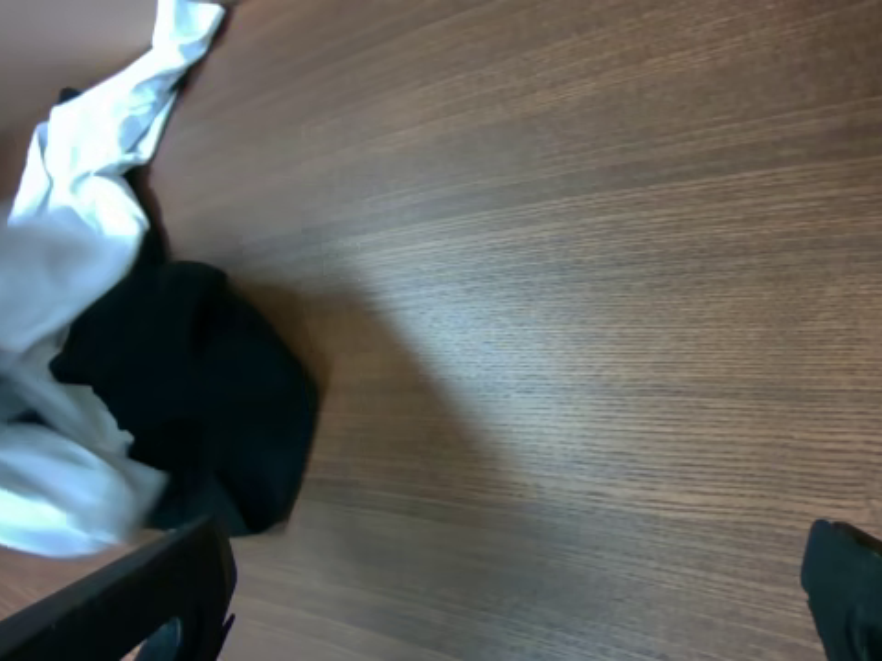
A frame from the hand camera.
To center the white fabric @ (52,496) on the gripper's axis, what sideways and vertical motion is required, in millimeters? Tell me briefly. It's 276 millimeters left and 157 millimeters down.
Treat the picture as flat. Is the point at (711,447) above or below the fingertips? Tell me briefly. In the picture, the point at (711,447) is above the fingertips.
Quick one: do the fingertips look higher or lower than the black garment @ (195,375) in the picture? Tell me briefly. The fingertips are lower in the picture.
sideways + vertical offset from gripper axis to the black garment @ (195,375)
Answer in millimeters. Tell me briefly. The gripper should go 221 millimeters left and 117 millimeters down.
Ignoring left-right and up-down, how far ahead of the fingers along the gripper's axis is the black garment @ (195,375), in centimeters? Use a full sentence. The approach depth from the fingertips to the black garment @ (195,375) is about 26.6 centimeters.
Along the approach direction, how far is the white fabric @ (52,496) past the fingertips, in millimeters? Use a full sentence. The forward offset of the white fabric @ (52,496) from the gripper's fingertips along the tool axis is 194 millimeters.
